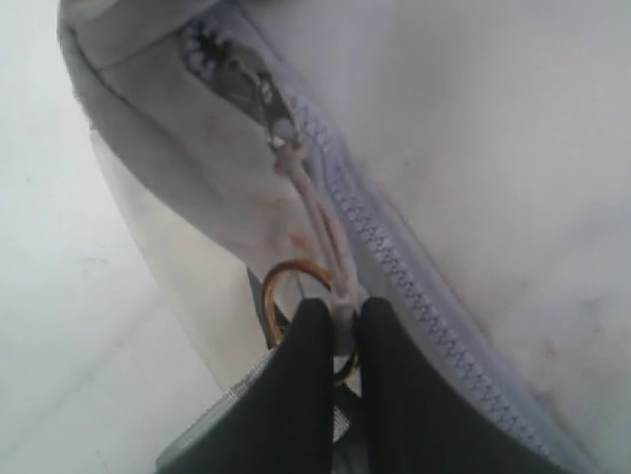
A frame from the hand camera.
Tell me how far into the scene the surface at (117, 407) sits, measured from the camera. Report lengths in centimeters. 26.3
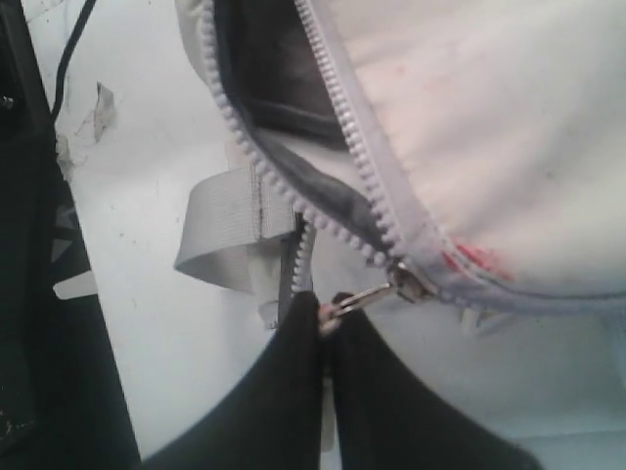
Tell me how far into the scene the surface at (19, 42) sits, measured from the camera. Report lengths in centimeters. 34.6
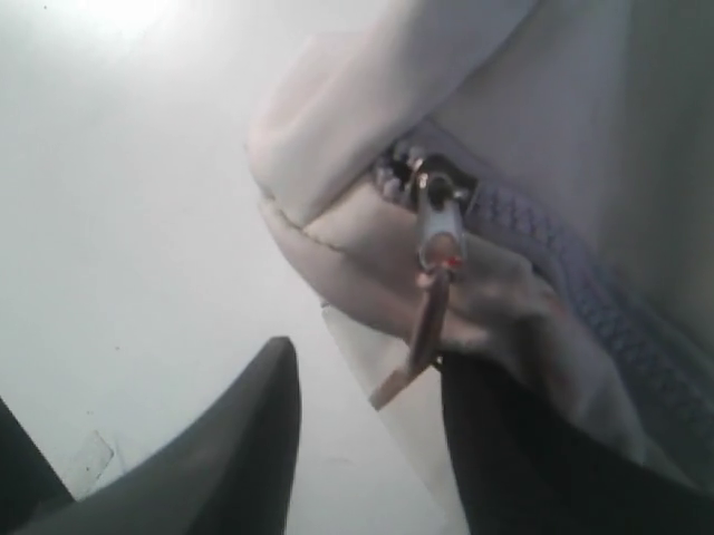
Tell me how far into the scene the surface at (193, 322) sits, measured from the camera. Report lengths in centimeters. 29.5
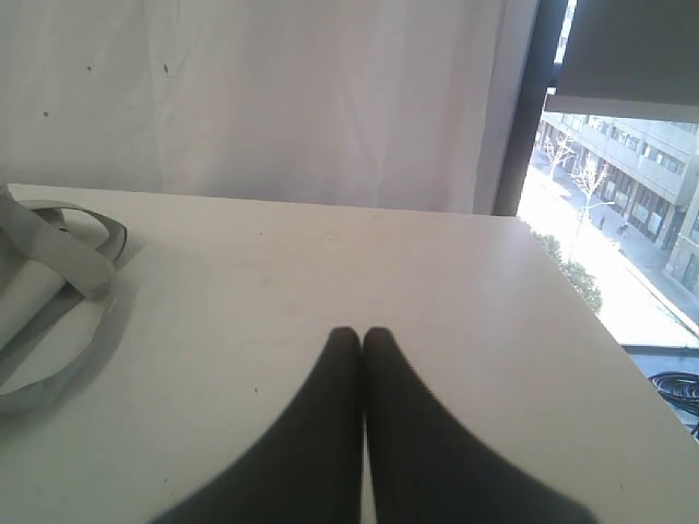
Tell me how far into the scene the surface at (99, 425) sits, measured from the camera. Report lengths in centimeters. 36.4
